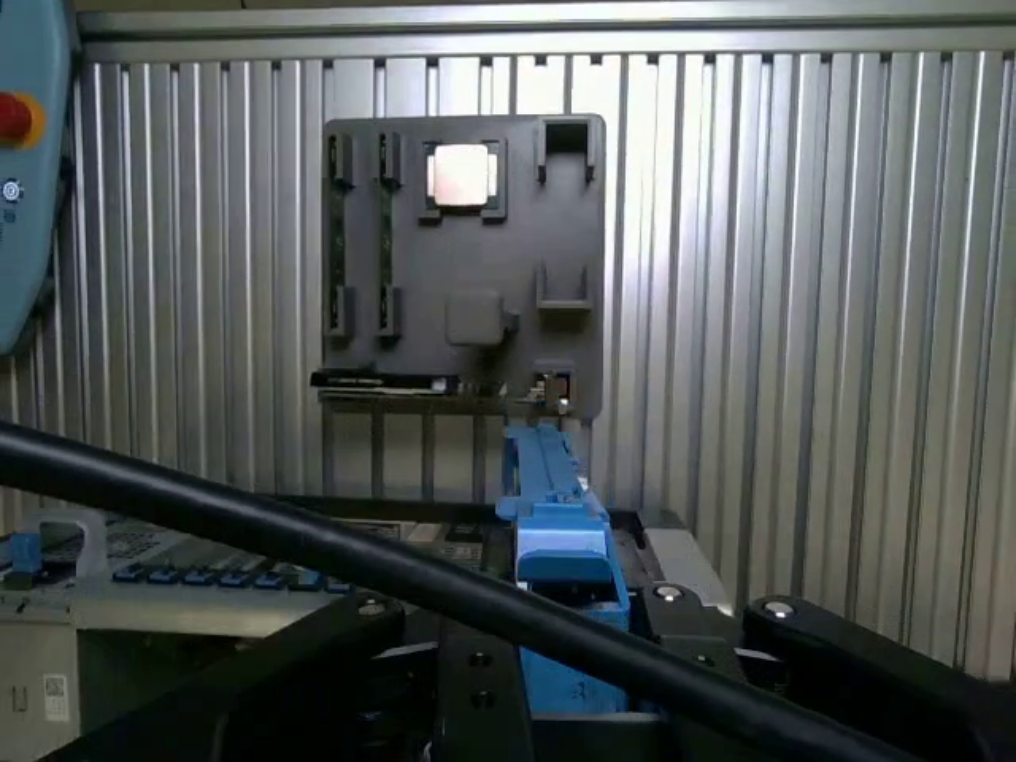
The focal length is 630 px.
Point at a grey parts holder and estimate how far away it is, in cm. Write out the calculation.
Pixel: (464, 273)
Opposite edges: (325, 256), (602, 267)
Apparent size = √((602 - 325)² + (267 - 256)²) = 277 px
Real size ≈ 20.1 cm
Depth = focal length × real size / apparent size = 630 × 20.1 / 277 = 45.7 cm
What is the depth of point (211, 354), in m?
0.486
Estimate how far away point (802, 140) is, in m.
0.442
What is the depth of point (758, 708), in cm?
7.3
